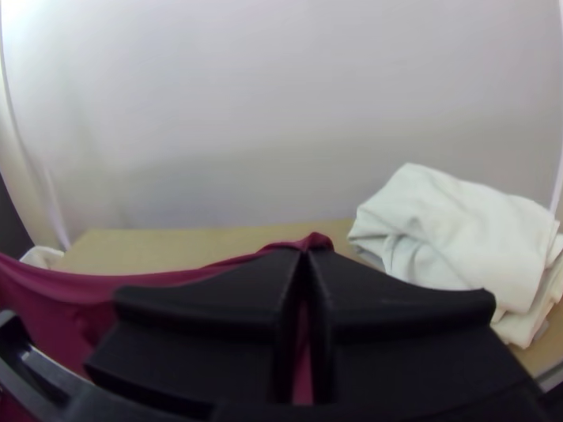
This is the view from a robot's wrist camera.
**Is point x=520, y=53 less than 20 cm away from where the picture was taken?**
No

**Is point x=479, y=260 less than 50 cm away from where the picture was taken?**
Yes

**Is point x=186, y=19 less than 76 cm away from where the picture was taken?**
Yes

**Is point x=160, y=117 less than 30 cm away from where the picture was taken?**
No

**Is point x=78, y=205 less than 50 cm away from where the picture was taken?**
No

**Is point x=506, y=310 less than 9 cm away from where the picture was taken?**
No

